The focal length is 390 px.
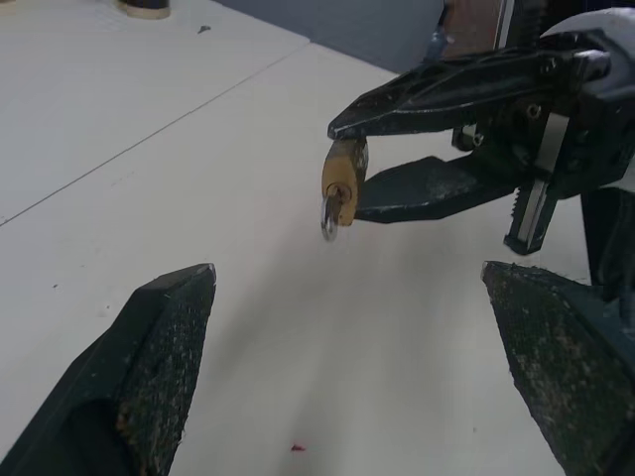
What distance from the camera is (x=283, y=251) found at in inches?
10.61

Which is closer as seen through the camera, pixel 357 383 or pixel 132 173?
pixel 357 383

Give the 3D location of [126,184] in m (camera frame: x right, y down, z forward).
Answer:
(-0.140, -0.040, 0.284)

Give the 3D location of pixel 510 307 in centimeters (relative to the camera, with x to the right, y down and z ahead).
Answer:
(4.4, 1.6, 9.0)

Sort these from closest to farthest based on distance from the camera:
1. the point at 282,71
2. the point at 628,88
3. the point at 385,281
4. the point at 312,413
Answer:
the point at 628,88
the point at 312,413
the point at 385,281
the point at 282,71

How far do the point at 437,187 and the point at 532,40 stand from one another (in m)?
0.060

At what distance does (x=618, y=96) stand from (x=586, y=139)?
0.014 metres

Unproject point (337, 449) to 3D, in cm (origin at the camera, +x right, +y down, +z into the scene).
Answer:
(1.0, 10.3, 18.9)

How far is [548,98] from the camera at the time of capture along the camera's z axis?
122 millimetres

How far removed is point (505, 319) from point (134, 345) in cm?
8.0

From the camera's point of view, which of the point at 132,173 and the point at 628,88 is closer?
the point at 628,88

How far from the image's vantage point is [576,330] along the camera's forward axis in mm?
67

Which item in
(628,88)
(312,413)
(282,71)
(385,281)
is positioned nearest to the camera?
(628,88)

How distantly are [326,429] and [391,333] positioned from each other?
0.073 meters

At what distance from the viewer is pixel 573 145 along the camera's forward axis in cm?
12.4

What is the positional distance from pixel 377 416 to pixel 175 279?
16.0 centimetres

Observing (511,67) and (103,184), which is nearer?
(511,67)

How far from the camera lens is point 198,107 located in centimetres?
38.4

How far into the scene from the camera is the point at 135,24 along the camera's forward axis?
49.2 centimetres

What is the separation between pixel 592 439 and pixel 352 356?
0.549ft

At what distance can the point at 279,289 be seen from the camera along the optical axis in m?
0.247

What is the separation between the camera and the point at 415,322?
25.2 centimetres

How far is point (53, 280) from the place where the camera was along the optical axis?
21.7 centimetres
